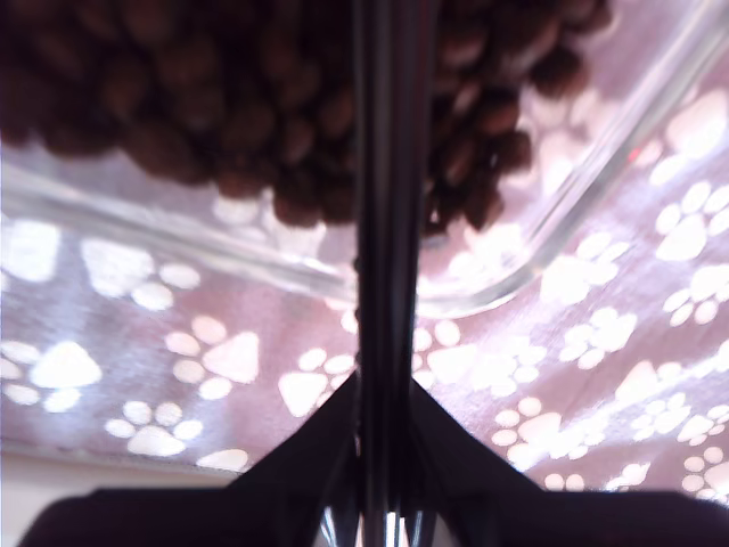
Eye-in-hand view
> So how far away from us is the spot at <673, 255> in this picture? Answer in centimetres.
Around 19.5 cm.
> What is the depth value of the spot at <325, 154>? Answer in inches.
Close to 3.5 in.
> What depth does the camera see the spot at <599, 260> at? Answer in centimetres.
The spot at <599, 260> sits about 18.8 cm away.
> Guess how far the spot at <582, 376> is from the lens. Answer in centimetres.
Estimated at 22.7 cm.
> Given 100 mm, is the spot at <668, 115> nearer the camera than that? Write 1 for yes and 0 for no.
0
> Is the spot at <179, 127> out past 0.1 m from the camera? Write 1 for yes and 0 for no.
0
